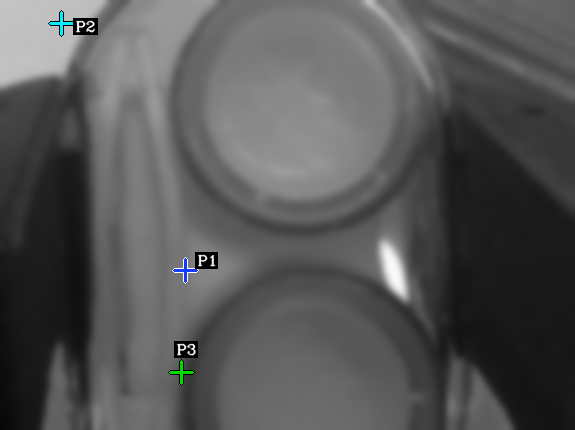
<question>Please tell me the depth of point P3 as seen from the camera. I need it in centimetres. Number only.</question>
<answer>8.2</answer>
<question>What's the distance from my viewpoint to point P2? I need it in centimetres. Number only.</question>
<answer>19.6</answer>
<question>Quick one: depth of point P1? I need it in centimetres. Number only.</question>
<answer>8.2</answer>
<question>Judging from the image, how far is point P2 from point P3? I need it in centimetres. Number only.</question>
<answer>13.3</answer>
